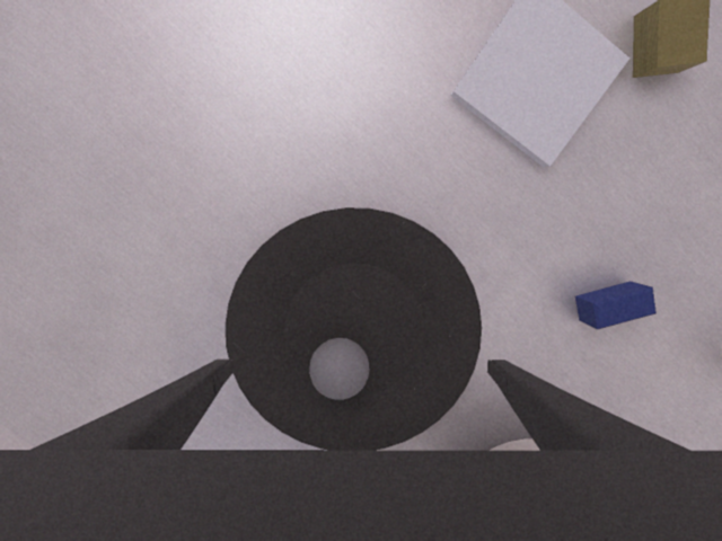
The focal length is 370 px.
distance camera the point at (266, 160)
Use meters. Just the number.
0.251

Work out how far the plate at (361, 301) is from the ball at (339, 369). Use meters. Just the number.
0.054

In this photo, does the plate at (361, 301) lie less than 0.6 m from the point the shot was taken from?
yes

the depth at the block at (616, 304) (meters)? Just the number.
0.254

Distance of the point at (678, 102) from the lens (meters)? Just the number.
0.255

